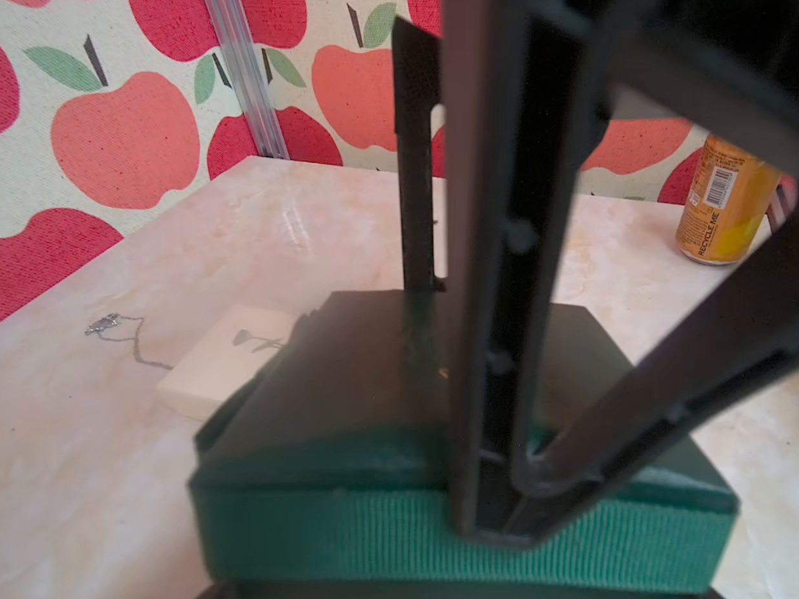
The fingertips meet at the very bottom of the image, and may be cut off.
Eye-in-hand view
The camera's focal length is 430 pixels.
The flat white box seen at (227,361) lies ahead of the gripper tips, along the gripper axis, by 21.2 cm.
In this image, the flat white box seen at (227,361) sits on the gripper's left.
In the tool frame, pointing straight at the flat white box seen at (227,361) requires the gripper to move down.
